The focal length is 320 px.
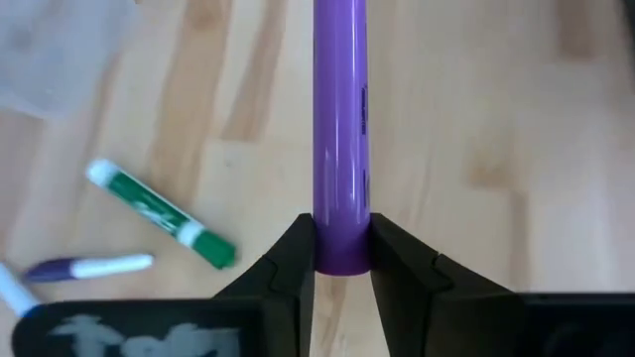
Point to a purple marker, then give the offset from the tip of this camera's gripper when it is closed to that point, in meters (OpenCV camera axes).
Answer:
(341, 129), offset (-0.003, -0.033, -0.012)

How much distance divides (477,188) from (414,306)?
0.16m

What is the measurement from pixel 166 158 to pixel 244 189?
65 mm

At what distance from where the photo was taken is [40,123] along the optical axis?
9.91 inches

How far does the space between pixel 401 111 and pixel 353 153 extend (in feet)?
0.45

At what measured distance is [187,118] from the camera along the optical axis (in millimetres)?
239

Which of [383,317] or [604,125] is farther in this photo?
[604,125]

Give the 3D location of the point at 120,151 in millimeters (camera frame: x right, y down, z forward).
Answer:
(-145, -18, 238)

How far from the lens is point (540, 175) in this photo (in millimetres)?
201

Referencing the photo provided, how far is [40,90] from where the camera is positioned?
0.841 feet

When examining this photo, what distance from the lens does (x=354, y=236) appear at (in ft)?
0.31

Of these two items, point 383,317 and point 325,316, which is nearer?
point 383,317

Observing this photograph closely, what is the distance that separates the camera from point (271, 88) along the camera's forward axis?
9.32 inches

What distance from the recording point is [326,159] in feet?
0.32

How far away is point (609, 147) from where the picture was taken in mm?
201

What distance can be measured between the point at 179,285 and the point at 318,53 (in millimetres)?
179

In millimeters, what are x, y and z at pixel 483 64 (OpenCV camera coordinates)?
(117, -77, 223)

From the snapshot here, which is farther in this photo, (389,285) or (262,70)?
(262,70)
